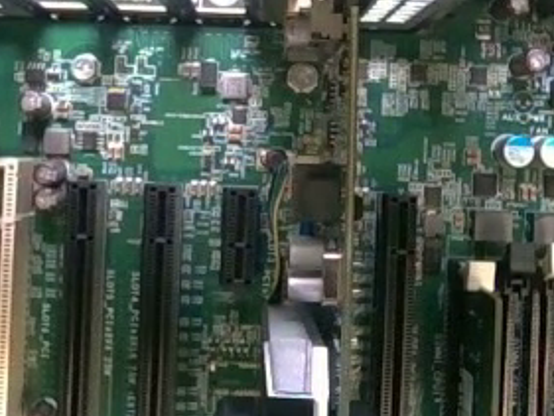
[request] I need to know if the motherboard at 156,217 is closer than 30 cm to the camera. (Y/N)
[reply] Y.
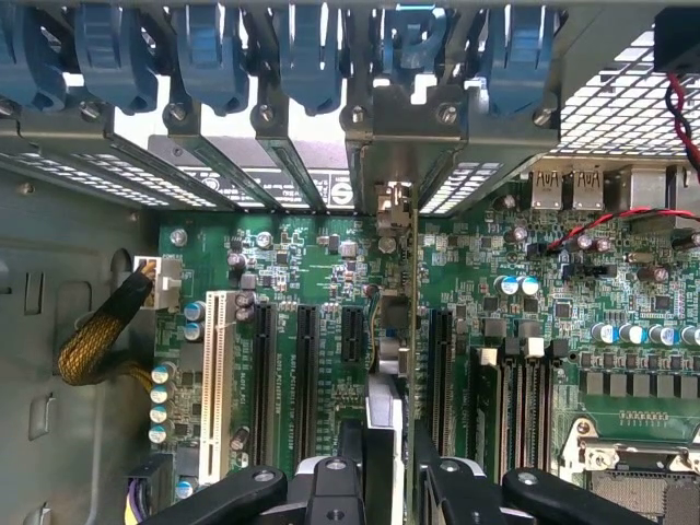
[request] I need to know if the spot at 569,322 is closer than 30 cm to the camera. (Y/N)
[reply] Y.
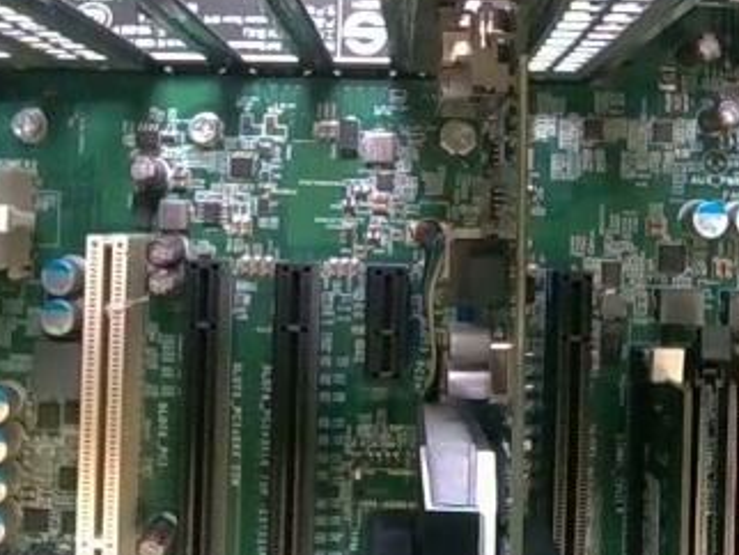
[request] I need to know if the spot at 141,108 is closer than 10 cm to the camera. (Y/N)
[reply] N.
